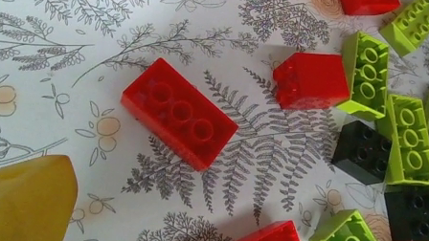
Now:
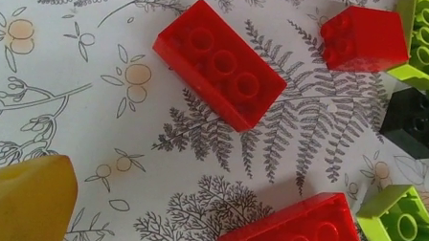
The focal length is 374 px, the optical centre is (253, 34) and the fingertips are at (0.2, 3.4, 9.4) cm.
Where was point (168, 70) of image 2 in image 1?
[135, 120]
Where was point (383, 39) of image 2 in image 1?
[325, 80]
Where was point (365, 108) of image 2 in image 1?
[317, 141]
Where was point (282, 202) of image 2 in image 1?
[240, 232]
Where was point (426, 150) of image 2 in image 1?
[372, 176]
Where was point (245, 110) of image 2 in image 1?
[202, 152]
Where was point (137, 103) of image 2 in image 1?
[107, 152]
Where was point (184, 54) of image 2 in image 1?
[147, 106]
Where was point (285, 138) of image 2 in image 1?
[243, 174]
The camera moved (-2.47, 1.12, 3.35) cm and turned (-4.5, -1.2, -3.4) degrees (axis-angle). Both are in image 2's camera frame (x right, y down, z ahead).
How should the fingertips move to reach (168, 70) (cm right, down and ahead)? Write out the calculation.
In image 1: (135, 120)
Lens distortion: small
Without the rotation = (135, 120) rotated by (4.5, 1.2, 3.4) degrees = (141, 82)
Parallax in x = 141 - 168 = -27 px
Pixels from centre = 141 - 253 = -112 px
Depth = (focal length * move right - pixels from centre * move ahead) / parallax = (374 * (-2.47) - (-112) * 3.35) / (-27) = (-923.78 - (-375.2)) / (-27) = -548.58 / (-27) = 20.3 cm
Right of the camera = (x - centre x) * depth / focal length = (168 - 253) * 20.3 / 374 = -4.6 cm
Down from the camera = (y - centre y) * depth / focal length = (70 - 34) * 20.3 / 374 = 2.0 cm
From the fingertips = (right, down, depth) - fingertips = (-4.6, 2.0, 20.3) - (0.2, 3.4, 9.4) = (-4.8, -1.4, 10.9) cm
Between the fingers? no
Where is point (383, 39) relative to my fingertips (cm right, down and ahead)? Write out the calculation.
In image 1: (325, 80)
Lens distortion: small
Without the rotation = (325, 80) rotated by (4.5, 1.2, 3.4) degrees = (331, 55)
Parallax in x = 331 - 383 = -52 px
Pixels from centre = 331 - 253 = 78 px
Depth = (focal length * move right - pixels from centre * move ahead) / parallax = (374 * (-2.47) - 78 * 3.35) / (-52) = (-923.78 - 261.3) / (-52) = -1185.08 / (-52) = 22.8 cm
Right of the camera = (x - centre x) * depth / focal length = (383 - 253) * 22.8 / 374 = 7.9 cm
Down from the camera = (y - centre y) * depth / focal length = (39 - 34) * 22.8 / 374 = 0.3 cm
From the fingertips = (right, down, depth) - fingertips = (7.9, 0.3, 22.8) - (0.2, 3.4, 9.4) = (7.7, -3.1, 13.4) cm
Between the fingers? no
